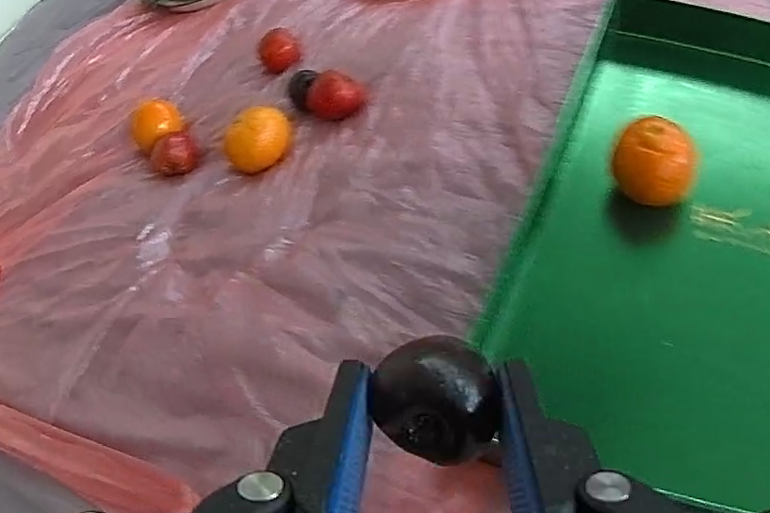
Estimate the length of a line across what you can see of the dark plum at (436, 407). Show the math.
Actual span ≈ 2.7 cm
Opposite edges: (436, 336), (436, 465)
Apparent span = 465 - 336 = 129 px
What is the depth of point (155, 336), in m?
0.283
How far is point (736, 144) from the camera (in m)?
0.295
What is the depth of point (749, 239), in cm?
25.8
